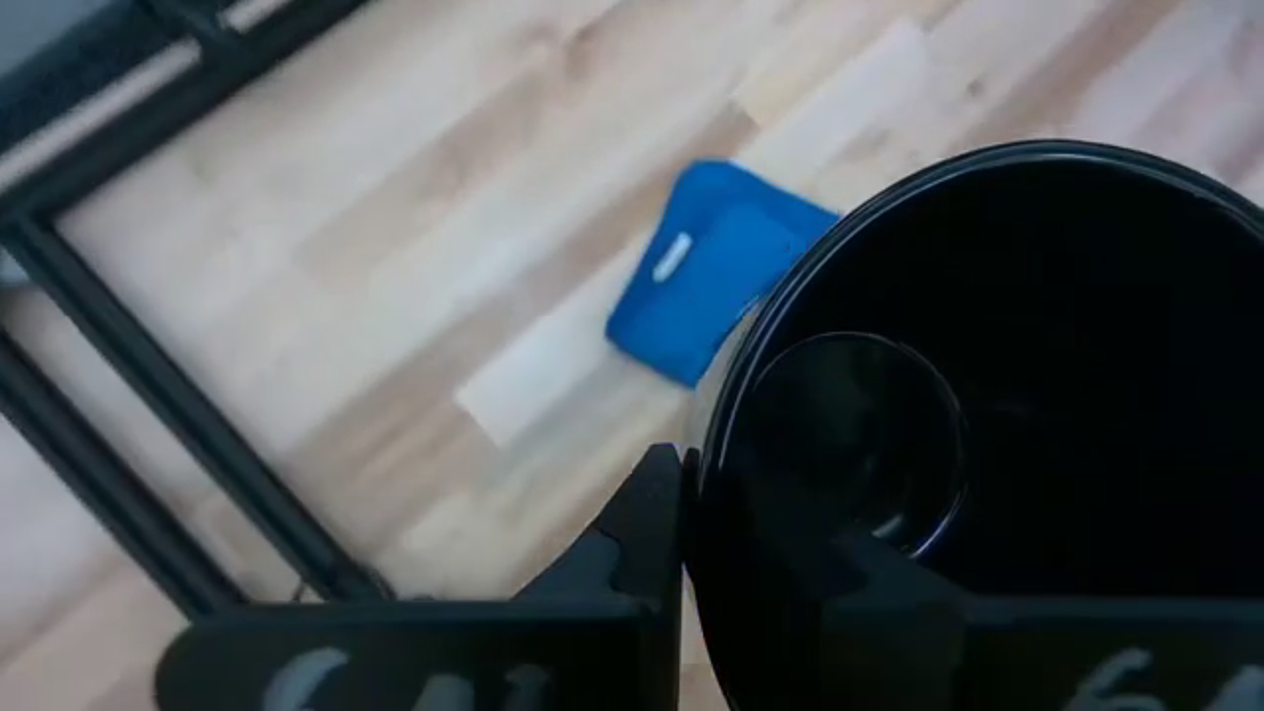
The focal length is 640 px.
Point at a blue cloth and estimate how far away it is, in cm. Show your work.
Position in the image: (753, 226)
Endpoints: (669, 375), (766, 183)
Size in pixels = sqrt((766 - 669)^2 + (375 - 183)^2) = 215 px
Real size: about 14.7 cm
Distance = focal length * real size / size in pixels = 640 * 14.7 / 215 = 43.8 cm
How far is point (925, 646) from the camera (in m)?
0.039
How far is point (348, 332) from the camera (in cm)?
38.6
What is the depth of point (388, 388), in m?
0.385
